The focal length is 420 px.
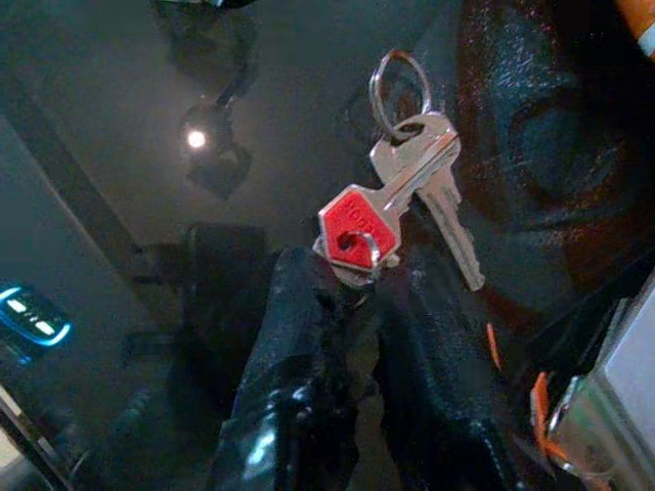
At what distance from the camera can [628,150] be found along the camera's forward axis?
0.14 m

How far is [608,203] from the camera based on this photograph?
13.7cm

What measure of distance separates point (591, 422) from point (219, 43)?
0.15 m

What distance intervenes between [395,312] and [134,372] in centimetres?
6.4

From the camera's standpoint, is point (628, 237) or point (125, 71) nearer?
point (125, 71)

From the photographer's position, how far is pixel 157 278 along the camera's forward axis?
0.325 feet

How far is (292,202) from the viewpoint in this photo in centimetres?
10.9

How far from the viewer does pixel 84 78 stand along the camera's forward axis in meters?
0.10

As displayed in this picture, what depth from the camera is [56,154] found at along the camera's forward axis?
95mm

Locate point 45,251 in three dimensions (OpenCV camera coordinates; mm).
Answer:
(-64, 2, 93)

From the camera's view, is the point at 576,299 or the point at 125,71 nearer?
the point at 125,71

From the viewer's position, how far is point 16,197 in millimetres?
92

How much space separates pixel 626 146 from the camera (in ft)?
0.45

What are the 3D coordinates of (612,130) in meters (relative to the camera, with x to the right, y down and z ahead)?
(0.095, -0.037, 0.137)

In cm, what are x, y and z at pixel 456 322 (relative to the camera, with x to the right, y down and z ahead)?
(2.2, 1.4, 7.1)

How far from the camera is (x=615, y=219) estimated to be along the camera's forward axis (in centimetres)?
13.7

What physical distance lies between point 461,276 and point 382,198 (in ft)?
0.11

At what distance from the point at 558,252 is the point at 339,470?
0.345 ft

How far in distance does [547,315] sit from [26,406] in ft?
0.47

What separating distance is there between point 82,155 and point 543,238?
13.3cm
